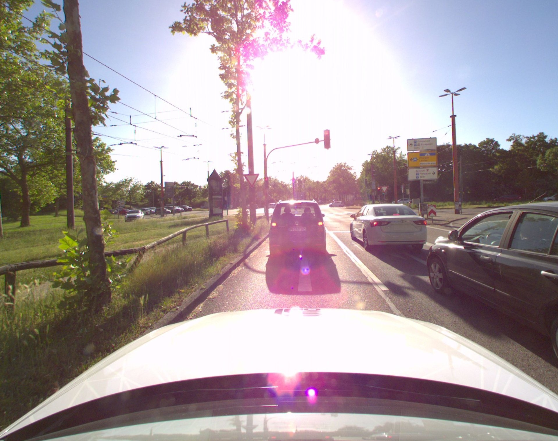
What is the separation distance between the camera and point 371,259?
742cm

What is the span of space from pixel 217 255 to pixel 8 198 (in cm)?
4362

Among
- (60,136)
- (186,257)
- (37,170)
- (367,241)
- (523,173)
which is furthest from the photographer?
(523,173)

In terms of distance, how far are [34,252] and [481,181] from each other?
7010cm

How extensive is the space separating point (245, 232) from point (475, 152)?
214 ft

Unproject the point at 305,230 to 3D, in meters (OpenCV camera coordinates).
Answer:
(0.77, 0.27, 8.16)

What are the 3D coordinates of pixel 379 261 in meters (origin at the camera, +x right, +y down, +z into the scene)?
(2.59, 1.04, 7.15)

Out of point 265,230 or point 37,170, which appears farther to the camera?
point 37,170

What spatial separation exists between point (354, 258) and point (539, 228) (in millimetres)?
4820

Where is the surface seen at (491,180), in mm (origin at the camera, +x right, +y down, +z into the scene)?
(44879, -8248, 56705)

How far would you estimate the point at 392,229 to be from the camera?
8072 millimetres

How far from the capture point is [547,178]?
5475 centimetres

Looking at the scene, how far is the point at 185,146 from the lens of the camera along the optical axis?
74.6 ft

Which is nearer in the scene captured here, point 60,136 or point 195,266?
point 195,266

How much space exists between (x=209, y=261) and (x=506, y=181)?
74266 mm

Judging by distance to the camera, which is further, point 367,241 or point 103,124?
point 367,241

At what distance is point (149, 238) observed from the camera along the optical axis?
1347cm

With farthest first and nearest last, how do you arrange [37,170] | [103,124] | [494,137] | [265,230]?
[494,137], [37,170], [265,230], [103,124]

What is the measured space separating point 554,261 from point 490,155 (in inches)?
2762

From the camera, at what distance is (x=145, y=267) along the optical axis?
5004 millimetres

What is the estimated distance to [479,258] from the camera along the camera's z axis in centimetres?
356

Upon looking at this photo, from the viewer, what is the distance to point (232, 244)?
915cm

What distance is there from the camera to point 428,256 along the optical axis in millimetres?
5032
